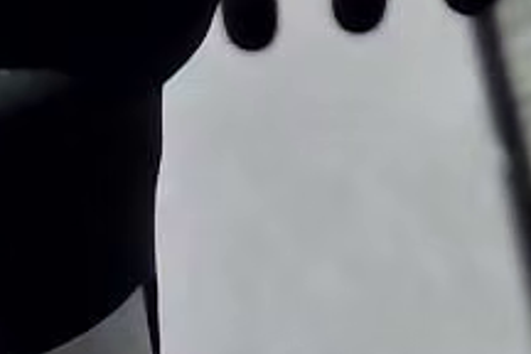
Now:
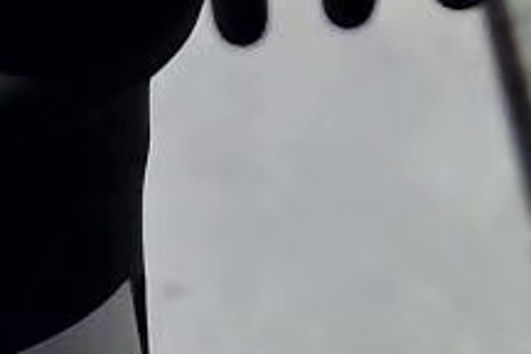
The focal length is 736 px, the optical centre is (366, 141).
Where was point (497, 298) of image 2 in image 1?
[459, 213]
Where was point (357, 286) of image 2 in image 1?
[318, 194]
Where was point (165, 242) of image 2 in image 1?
hidden
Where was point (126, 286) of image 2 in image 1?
on the gripper
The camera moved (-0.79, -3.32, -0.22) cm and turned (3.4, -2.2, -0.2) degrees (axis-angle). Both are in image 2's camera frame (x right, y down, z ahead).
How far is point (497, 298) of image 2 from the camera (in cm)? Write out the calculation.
Match in image 1: (459, 213)
Lens distortion: small
Without the rotation = (459, 213) rotated by (-3.4, 2.2, 0.2) degrees = (488, 258)
Parallax in y = 258 - 298 = -40 px
Pixels from centre = 258 - 141 = 117 px
Depth = (focal length * move down - pixels from centre * move ahead) / parallax = (736 * (-3.32) - 117 * (-0.22)) / (-40) = (-2443.52 - (-25.74)) / (-40) = -2417.78 / (-40) = 60.4 cm
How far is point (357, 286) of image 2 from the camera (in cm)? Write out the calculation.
Match in image 1: (318, 194)
Lens distortion: small
Without the rotation = (318, 194) rotated by (-3.4, 2.2, 0.2) degrees = (346, 238)
Parallax in y = 238 - 286 = -48 px
Pixels from centre = 238 - 141 = 97 px
Depth = (focal length * move down - pixels from centre * move ahead) / parallax = (736 * (-3.32) - 97 * (-0.22)) / (-48) = (-2443.52 - (-21.34)) / (-48) = -2422.18 / (-48) = 50.5 cm
